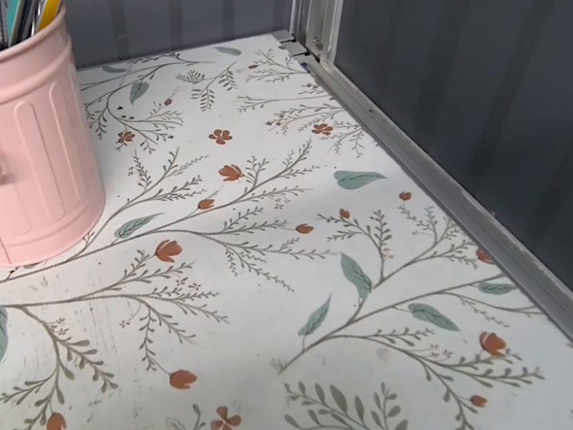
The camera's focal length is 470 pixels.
**Question:** quick q: point (125, 226) under 20 cm from the cam? Write 1 for yes and 0 for no.
**Answer:** 0

**Question:** Depth reading at point (535, 226)? A rough figure will do.
**Answer:** roughly 33 cm

**Question:** Is point (400, 368) more than 10 cm from where the picture was taken? Write 1 for yes and 0 for no.
**Answer:** 1

**Question:** Does the camera see point (324, 150) at a greater distance than point (26, 114)? Write 1 for yes and 0 for no.
**Answer:** 1

**Question:** What depth does the camera see point (380, 266) at? A rough figure will do.
**Answer:** roughly 27 cm

**Question:** For this image, is point (217, 116) less than 19 cm away from the camera? Write 1 for yes and 0 for no.
**Answer:** 0

**Question:** Please determine how far apart point (380, 266) and point (26, 114) are. A rough figure will do.
**Answer:** roughly 19 cm

